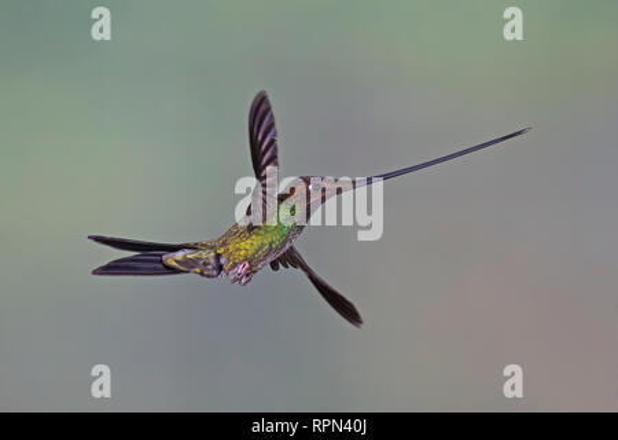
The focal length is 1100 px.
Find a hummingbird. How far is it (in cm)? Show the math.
Position in the image: (249, 231)
Edges: (92, 272), (529, 128)
Size in the image = √((529 - 92)² + (272 - 128)²) = 460 px
Actual size ≈ 22.0 cm
Distance = focal length · actual size / size in the image = 1100 · 22.0 / 460 = 52.6 cm
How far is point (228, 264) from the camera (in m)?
0.534
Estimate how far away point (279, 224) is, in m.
0.538
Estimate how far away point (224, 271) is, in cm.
53.5
